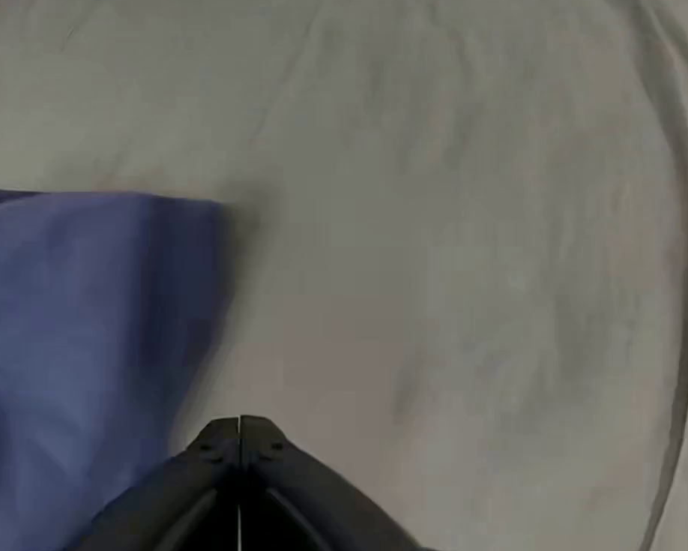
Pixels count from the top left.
Relative to the camera, the surface at <444, 348> sits at a depth of 16.1 centimetres.
The camera's distance to the surface at <230, 26> comes out to 25.7 centimetres.
Straight-line distance, the surface at <312, 329> to the surface at <444, 348>: 5.3 centimetres.
The estimated distance from the surface at <298, 71> to the surface at <348, 276> is 13.0 centimetres.
In this photo, of the surface at <384, 138> and the surface at <312, 329>, the more distant one is the surface at <384, 138>.
Seen from the camera, of the surface at <279, 135> and the surface at <348, 276> the further one is the surface at <279, 135>.
The segment joining the surface at <230, 26> and the surface at <279, 135> has a length of 11.9 centimetres.
Judging by eye, the surface at <298, 71> is 22.7 centimetres from the camera.
